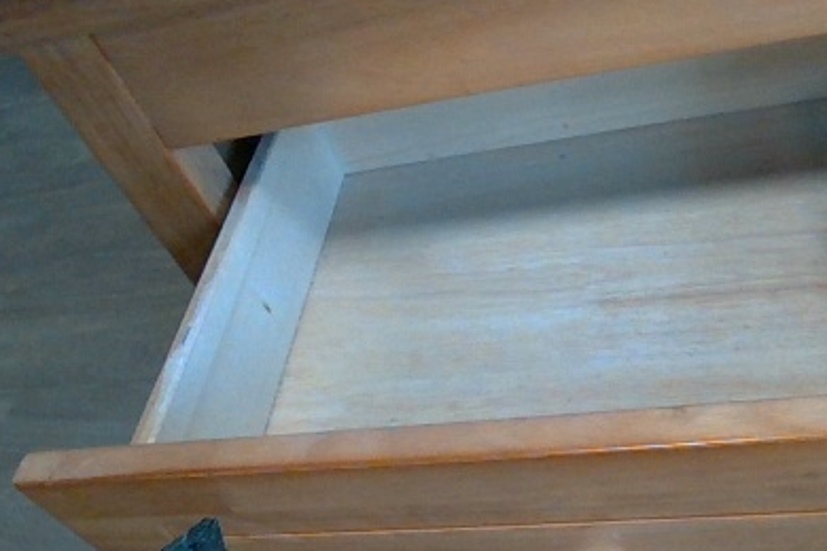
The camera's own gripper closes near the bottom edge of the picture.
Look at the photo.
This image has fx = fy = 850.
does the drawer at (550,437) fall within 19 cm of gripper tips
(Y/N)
Y.

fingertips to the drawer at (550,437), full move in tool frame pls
Right 0.9 cm, down 7.1 cm, forward 11.9 cm.

